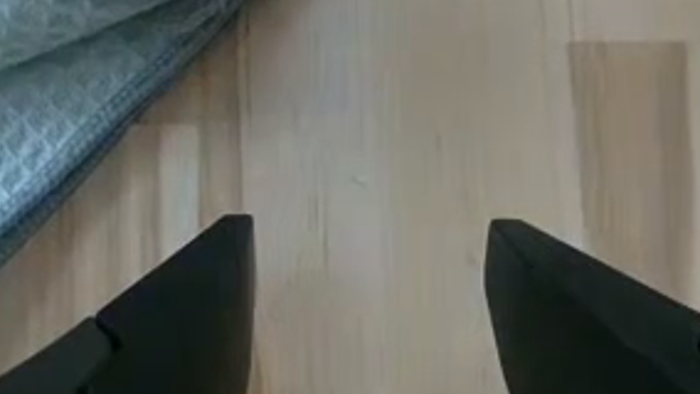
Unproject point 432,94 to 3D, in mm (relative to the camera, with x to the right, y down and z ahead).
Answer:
(21, -26, 203)

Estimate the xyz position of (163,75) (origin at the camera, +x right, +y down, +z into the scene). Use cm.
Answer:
(-4.7, -3.1, 19.5)

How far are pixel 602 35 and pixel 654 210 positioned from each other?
0.046m

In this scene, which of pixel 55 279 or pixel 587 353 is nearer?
pixel 587 353

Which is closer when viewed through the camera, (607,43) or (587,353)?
(587,353)

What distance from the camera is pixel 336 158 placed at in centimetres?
19.8

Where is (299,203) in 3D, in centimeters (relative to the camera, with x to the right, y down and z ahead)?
(-1.3, 0.1, 19.6)

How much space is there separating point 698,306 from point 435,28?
93 mm

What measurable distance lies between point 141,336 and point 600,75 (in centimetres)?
16.4

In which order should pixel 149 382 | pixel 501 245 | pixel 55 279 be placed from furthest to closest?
pixel 55 279 → pixel 501 245 → pixel 149 382

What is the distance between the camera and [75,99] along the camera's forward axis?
19.3cm

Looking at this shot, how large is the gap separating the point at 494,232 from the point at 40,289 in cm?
12.6

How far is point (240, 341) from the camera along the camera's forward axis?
0.094m

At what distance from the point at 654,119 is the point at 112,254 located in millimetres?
139

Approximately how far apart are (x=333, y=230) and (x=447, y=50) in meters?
0.055

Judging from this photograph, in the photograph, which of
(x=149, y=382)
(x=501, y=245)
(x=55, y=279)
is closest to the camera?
(x=149, y=382)

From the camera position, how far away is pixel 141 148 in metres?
0.195

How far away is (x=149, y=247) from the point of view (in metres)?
0.192

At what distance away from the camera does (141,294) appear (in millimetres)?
81

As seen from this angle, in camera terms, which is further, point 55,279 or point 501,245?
point 55,279

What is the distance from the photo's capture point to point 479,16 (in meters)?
0.207

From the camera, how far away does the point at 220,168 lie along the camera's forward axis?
19.6 cm

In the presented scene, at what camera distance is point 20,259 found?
0.189m
